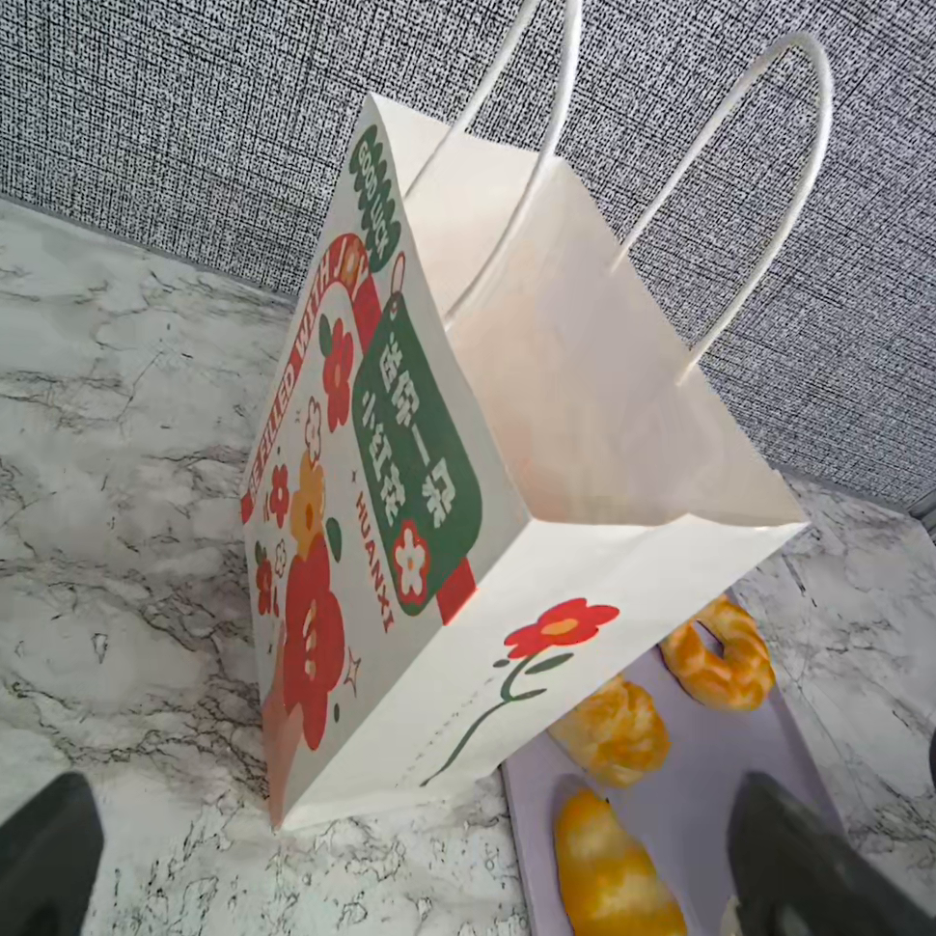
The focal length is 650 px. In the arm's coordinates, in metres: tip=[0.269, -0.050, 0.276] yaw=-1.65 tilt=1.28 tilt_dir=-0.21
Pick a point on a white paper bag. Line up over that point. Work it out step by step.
White paper bag: pixel (509, 496)
Spot straight below the gripper: below the image
Error right in the image ≈ 0.036 m
Error up in the image ≈ 0.076 m
Image right, in the arm's axes = (cos(yaw), sin(yaw)) = (cos(-1.65), sin(-1.65)) = (-0.079, -0.997)
Image up, in the arm's axes = (-sin(yaw), cos(yaw)) = (0.997, -0.079)
Move = error right × image right + error up × image up = 0.036 × (-0.079, -0.997) + 0.076 × (0.997, -0.079) = (0.073, -0.042) m
Target = tip + move = (0.269, -0.050) + (0.073, -0.042) = (0.342, -0.092) m
Distance to move = √(0.073² + (-0.042)²) = 0.084 m
Lined up before the move (within 0.02 m)? 0.084 ≥ 0.02, so no
